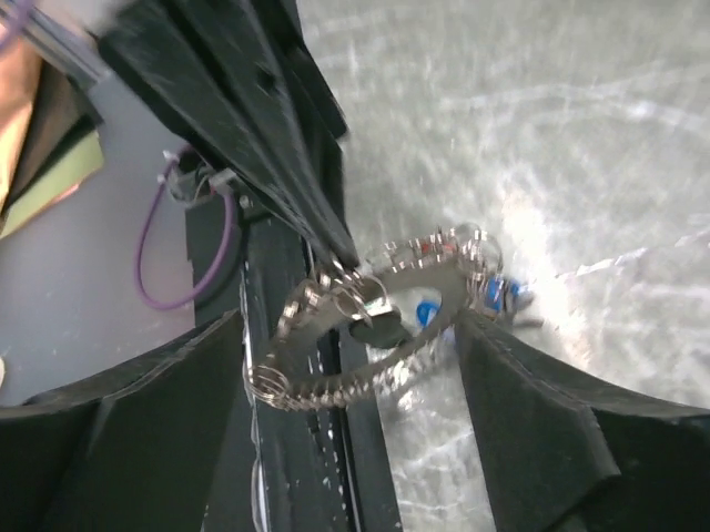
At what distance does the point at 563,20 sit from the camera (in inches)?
15.81

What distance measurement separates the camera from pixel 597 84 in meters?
0.364

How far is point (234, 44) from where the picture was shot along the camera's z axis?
0.162 m

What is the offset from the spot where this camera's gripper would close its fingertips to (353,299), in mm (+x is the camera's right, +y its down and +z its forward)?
(1, -3, 38)

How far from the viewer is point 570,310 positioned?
0.996ft

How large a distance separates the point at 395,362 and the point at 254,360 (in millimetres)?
192

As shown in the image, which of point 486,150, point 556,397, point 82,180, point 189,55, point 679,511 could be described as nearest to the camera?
point 679,511

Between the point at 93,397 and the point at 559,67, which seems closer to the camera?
the point at 93,397

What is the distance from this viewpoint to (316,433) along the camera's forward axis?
33.0cm

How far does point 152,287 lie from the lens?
0.444 meters

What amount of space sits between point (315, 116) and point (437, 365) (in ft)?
0.654

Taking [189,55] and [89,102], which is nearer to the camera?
[189,55]

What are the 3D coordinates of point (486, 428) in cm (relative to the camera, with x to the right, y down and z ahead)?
(3.1, 4.2, 11.1)

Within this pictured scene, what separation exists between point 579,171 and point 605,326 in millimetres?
125

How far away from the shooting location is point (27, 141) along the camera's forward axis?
2.068 feet

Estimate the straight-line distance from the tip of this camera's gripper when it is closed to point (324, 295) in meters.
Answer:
0.039

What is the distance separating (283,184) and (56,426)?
5.02 inches

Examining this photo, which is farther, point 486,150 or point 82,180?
point 82,180

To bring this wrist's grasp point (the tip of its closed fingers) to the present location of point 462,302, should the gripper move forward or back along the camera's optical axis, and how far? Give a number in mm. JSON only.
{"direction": "forward", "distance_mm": 56}

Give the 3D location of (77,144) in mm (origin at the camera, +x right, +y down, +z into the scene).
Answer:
(-390, -163, 589)

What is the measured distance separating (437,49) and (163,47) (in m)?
0.348

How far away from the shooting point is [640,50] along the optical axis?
362 millimetres

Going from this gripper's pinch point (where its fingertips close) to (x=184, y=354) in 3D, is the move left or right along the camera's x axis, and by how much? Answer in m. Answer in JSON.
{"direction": "left", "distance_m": 0.036}

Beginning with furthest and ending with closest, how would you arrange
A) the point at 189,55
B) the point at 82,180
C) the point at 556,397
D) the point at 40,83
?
1. the point at 40,83
2. the point at 82,180
3. the point at 189,55
4. the point at 556,397

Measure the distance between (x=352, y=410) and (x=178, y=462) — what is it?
0.248 meters

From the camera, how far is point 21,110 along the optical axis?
640mm

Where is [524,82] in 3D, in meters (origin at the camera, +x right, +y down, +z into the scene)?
(0.145, -0.163, 0.390)
